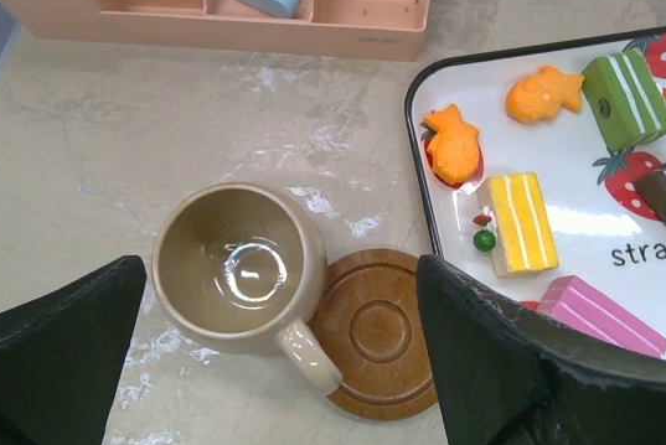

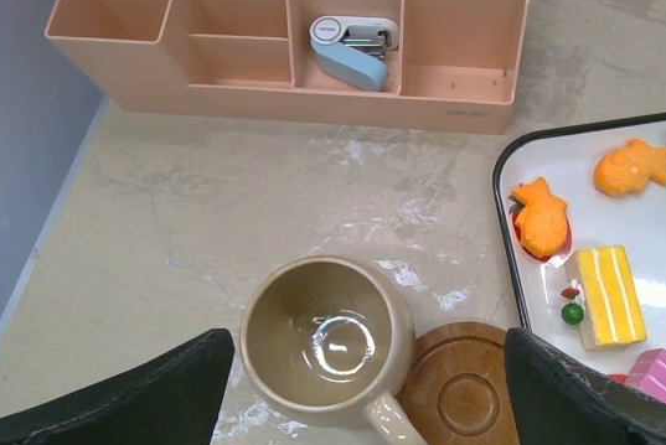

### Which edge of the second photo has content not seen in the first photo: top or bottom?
Top.

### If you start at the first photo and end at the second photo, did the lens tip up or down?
Up.

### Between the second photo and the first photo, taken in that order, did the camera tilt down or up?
Down.

